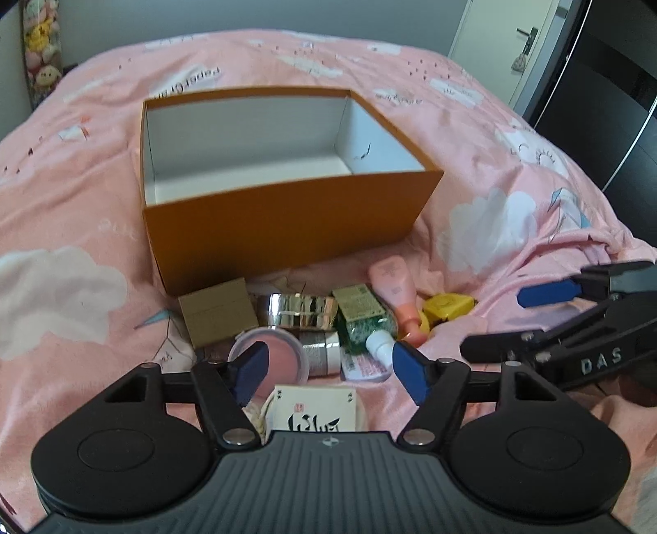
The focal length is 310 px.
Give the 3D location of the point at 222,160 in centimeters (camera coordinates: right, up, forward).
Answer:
(-15.4, 16.3, 39.9)

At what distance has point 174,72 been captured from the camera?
50.6 cm

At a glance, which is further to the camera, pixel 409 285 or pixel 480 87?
pixel 480 87

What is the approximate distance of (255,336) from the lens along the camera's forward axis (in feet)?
0.747

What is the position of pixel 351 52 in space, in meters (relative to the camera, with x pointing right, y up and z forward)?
(0.081, 0.833, 0.929)

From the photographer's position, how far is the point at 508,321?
0.835 ft

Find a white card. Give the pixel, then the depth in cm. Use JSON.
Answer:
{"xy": [314, 415], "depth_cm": 18.9}

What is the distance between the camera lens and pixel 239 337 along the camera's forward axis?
22.1 cm

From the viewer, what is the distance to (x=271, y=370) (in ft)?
0.740

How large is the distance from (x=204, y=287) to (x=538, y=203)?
1.359 feet

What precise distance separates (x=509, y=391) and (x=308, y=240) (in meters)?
0.238

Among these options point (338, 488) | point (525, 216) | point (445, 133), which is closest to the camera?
point (338, 488)

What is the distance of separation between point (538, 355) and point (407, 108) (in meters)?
0.492

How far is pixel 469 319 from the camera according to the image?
0.913 feet

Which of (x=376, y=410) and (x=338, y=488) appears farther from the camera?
(x=376, y=410)

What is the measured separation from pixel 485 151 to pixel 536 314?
0.287 meters

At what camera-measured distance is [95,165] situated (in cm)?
29.4

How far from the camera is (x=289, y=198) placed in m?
0.235
